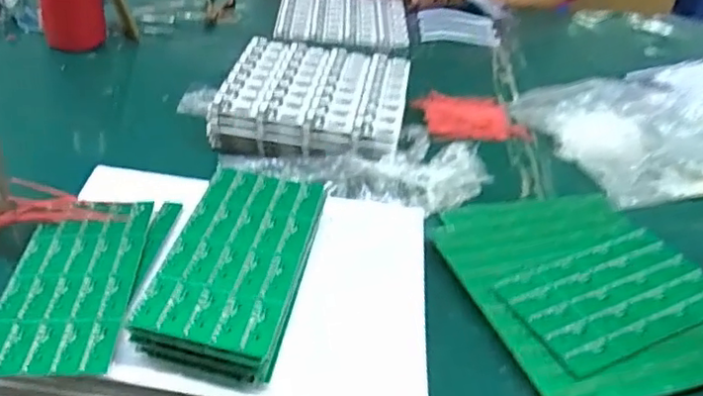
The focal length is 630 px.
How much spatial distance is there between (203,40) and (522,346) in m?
0.682

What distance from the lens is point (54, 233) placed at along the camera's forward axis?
0.534 meters

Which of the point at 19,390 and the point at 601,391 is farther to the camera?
the point at 601,391

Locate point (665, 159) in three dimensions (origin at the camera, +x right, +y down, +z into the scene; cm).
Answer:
(34.8, -4.5, 74.8)

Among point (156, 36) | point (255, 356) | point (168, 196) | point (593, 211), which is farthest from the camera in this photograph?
point (156, 36)

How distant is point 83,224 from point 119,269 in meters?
0.075

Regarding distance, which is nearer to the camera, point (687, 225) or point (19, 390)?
point (19, 390)

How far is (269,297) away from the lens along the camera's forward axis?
18.12 inches

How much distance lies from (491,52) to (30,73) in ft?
2.334

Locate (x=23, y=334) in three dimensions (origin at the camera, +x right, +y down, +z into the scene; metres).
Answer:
(-0.239, 0.099, 0.444)

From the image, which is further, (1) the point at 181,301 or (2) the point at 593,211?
(2) the point at 593,211

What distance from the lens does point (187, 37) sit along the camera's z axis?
3.151 feet

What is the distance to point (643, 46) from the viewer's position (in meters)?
1.030

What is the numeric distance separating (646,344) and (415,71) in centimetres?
52.1

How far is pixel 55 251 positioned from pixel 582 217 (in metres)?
0.510

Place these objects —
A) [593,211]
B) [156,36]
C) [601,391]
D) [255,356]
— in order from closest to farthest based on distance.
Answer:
[255,356] → [601,391] → [593,211] → [156,36]

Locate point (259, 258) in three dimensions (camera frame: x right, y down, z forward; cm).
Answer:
(-7.3, 4.7, 49.3)

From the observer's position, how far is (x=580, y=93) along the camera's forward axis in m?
0.809

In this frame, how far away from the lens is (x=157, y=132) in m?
0.979

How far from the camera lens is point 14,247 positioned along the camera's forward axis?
57.1 centimetres

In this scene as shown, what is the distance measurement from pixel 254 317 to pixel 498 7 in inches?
31.83

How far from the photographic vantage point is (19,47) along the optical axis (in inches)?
34.26

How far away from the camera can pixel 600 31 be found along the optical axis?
1.104 m
